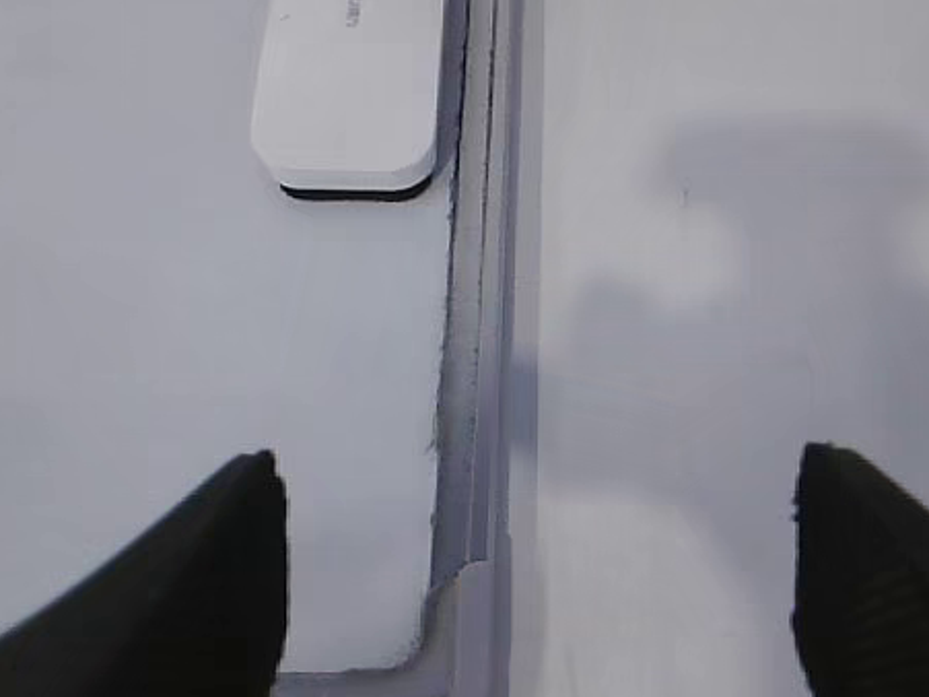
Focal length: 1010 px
Query: gripper pushed 30 centimeters where it points... still short of the white eraser? (yes/no)
Result: no
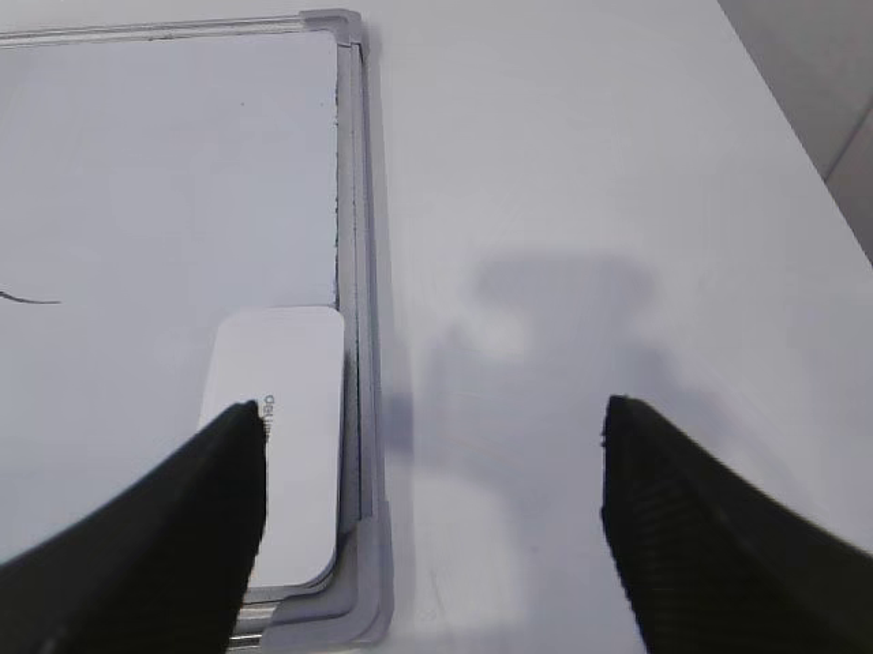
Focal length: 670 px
Query: gripper pushed 40 centimeters where it points... still short of the white eraser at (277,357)? (yes/no)
Result: no
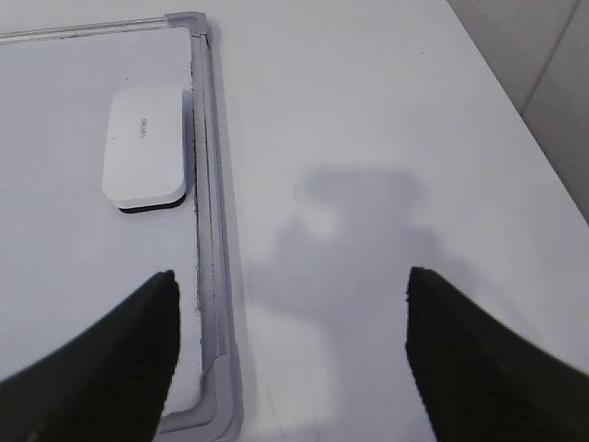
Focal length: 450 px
Query: gripper pushed 10 centimeters where it points... still short of the white eraser? (yes/no)
Result: yes
